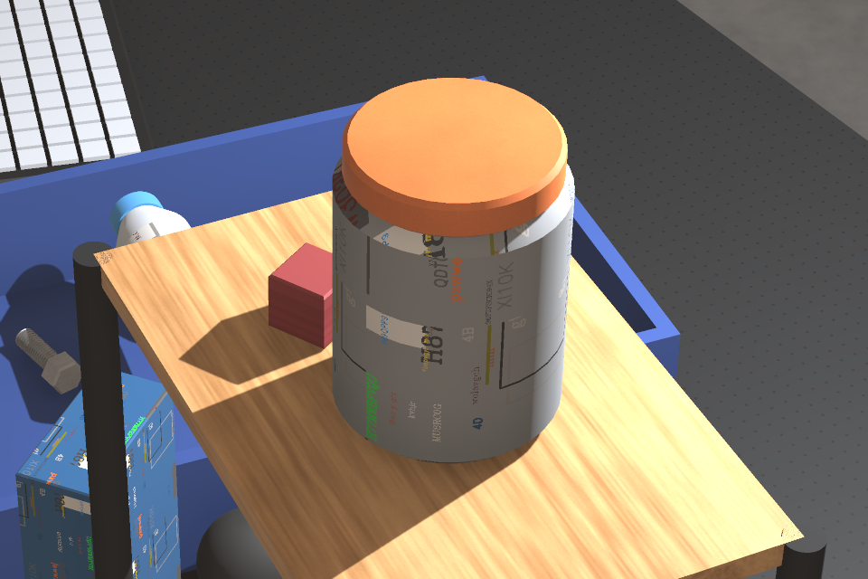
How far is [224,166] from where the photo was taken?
168.4cm

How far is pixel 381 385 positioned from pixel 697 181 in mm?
747

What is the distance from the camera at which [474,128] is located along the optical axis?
104.5 centimetres

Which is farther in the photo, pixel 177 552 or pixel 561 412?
pixel 177 552

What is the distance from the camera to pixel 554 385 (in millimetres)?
1088

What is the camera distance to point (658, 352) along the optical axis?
155.0 cm

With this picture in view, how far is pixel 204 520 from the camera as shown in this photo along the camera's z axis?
148.9 cm

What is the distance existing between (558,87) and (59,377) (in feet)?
1.391

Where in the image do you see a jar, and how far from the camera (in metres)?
(450, 270), 1.021 metres

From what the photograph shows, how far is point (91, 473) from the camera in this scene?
1.247 metres

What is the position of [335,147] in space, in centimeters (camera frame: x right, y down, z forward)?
(-5.8, -8.3, 170.9)

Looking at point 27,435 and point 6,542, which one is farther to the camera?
point 27,435

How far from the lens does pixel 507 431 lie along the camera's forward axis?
1.076 m

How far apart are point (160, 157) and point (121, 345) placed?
0.361 ft

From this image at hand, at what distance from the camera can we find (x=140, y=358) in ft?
5.362

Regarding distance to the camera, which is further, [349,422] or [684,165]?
[684,165]

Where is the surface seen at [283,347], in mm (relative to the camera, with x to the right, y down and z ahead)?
(-59, 23, 1137)

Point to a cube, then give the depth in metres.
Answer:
[303, 296], 1.125 metres

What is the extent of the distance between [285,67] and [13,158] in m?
0.204
